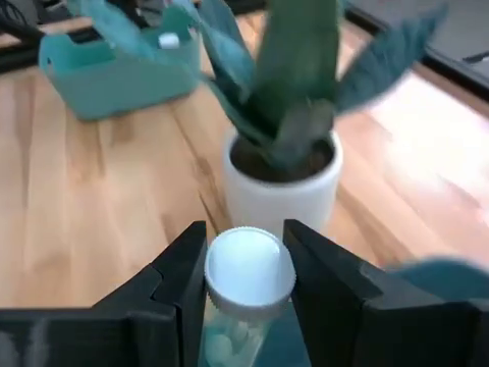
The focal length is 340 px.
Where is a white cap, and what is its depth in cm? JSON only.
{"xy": [250, 276], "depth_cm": 8.9}
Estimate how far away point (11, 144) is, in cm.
42.9
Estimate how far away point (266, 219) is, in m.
0.267
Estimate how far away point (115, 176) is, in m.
0.367
